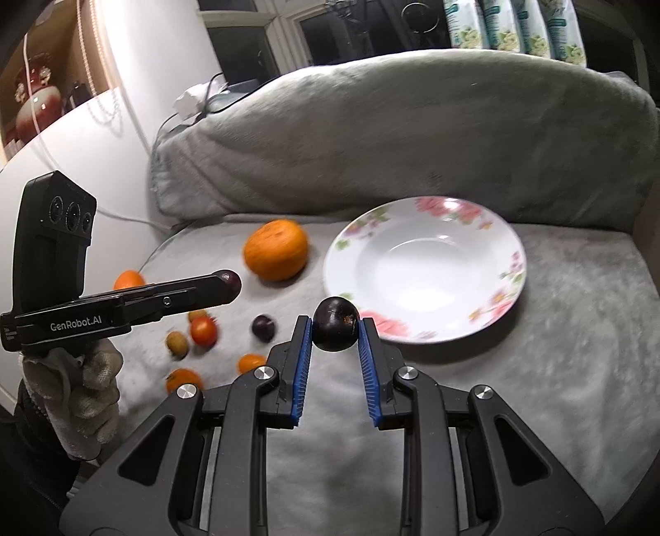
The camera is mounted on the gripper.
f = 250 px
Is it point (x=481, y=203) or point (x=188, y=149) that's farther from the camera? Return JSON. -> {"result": "point (x=188, y=149)"}
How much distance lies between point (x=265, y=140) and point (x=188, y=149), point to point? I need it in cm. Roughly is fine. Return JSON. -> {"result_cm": 19}
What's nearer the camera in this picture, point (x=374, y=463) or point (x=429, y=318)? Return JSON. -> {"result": "point (x=374, y=463)"}
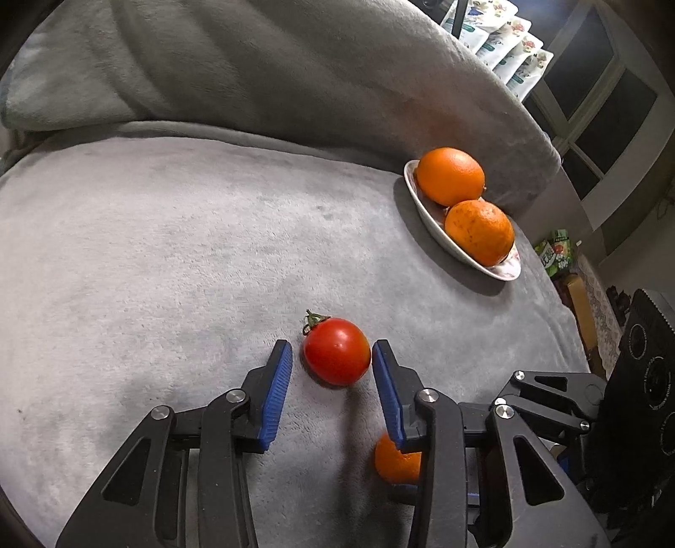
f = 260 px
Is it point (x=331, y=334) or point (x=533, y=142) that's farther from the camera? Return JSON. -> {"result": "point (x=533, y=142)"}
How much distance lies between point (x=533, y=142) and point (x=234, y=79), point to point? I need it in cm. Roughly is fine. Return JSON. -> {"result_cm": 44}
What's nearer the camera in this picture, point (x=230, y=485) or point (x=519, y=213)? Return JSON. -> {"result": "point (x=230, y=485)"}
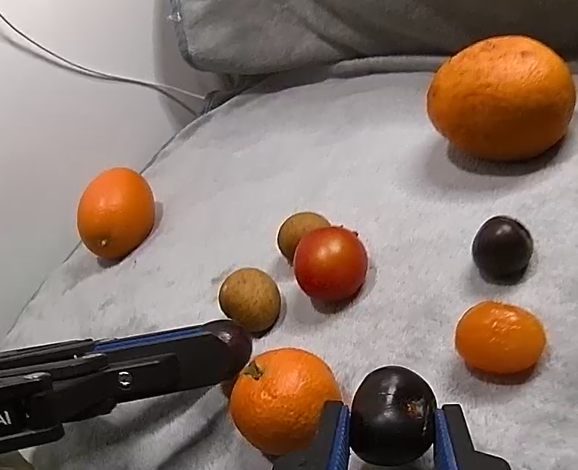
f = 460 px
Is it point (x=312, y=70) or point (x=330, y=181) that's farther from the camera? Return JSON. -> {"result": "point (x=312, y=70)"}
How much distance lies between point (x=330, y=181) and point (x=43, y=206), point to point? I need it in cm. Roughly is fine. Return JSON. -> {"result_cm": 31}
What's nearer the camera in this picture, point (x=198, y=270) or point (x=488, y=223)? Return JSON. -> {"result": "point (x=488, y=223)"}
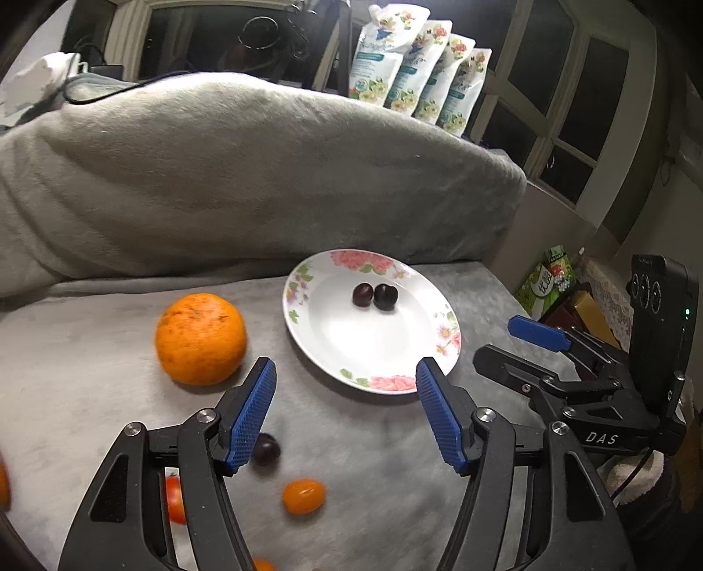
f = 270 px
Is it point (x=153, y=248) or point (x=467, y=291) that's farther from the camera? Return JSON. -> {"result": "point (x=467, y=291)"}
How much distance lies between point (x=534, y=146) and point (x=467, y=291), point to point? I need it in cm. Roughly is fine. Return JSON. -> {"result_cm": 182}
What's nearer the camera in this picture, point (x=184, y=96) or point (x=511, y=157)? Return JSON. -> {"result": "point (x=184, y=96)"}
